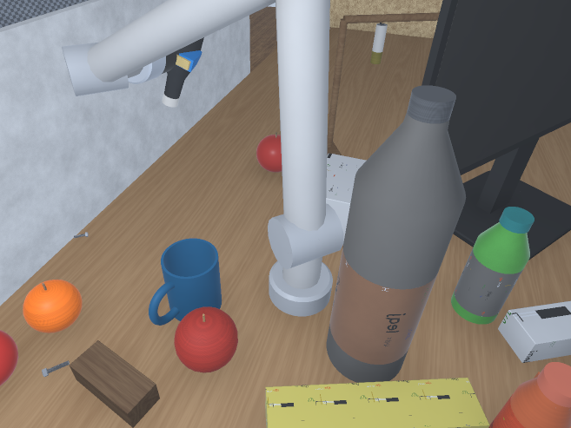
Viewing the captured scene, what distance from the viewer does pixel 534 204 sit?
0.709 m

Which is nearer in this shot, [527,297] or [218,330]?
[218,330]

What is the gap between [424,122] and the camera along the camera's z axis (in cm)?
29.4

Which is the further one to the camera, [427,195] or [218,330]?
[218,330]

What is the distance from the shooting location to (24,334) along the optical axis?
48.1 centimetres

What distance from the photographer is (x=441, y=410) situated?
0.398 meters

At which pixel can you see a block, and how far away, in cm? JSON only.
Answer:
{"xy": [116, 383], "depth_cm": 41.1}

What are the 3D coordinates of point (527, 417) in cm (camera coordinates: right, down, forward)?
(19.4, 16.4, 34.7)

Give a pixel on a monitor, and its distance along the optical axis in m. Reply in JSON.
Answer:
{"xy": [523, 68], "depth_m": 0.466}

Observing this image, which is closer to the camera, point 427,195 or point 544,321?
point 427,195

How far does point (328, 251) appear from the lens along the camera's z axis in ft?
1.563

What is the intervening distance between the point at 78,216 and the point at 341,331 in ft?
2.461

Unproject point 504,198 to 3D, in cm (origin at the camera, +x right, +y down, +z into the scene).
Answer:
(35.4, -2.6, 68.6)

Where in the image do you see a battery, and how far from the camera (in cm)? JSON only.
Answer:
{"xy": [378, 43], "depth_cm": 71.4}

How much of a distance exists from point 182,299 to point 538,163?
2.420 feet

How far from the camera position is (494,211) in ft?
2.263

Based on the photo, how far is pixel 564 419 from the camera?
1.097ft

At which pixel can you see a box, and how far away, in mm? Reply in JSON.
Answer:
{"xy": [372, 416], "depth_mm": 390}

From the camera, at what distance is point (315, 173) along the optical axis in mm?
422

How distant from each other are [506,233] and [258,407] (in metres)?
0.319

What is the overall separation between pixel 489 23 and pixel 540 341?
0.335 metres
